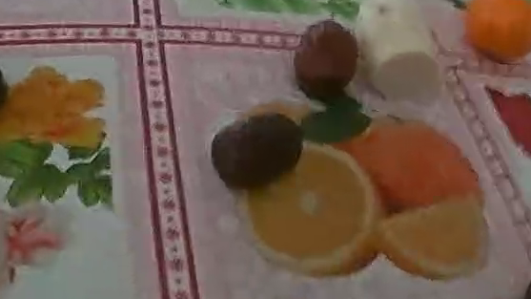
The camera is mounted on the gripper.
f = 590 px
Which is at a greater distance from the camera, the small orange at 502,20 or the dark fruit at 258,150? the small orange
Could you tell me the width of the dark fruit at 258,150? 1.8cm
